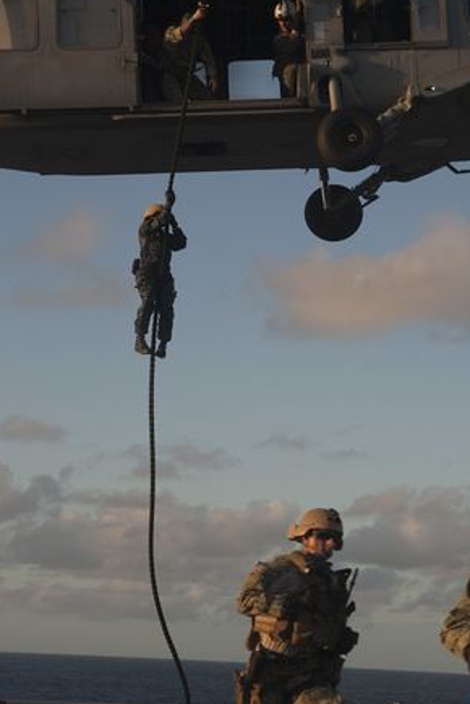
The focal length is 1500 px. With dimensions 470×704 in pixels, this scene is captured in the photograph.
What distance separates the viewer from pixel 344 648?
998 centimetres

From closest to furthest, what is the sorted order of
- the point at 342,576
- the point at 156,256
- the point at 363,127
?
the point at 342,576, the point at 156,256, the point at 363,127

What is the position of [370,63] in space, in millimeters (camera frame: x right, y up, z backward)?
(1620, 3449, -17985)

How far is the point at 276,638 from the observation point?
389 inches

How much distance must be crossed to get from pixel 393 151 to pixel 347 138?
1.36 m

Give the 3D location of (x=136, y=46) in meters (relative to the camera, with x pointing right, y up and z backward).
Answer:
(-1.14, 3.56, -17.58)

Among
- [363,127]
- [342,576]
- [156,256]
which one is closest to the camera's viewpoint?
[342,576]

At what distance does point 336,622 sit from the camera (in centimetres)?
997

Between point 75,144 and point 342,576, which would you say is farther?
point 75,144

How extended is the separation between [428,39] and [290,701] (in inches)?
412

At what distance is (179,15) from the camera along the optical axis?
60.3ft

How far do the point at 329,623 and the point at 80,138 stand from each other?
368 inches

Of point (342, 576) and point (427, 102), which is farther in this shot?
point (427, 102)

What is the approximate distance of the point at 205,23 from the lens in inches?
717

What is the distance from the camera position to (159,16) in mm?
18446

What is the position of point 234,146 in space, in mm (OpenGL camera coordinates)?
(-8, 2434, -17809)

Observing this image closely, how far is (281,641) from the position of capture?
32.4ft

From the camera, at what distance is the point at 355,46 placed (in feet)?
59.2

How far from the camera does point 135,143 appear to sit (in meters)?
17.9

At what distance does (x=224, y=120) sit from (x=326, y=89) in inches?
51.1

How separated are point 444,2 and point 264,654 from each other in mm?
10759

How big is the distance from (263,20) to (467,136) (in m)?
2.92

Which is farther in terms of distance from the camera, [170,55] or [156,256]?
[170,55]
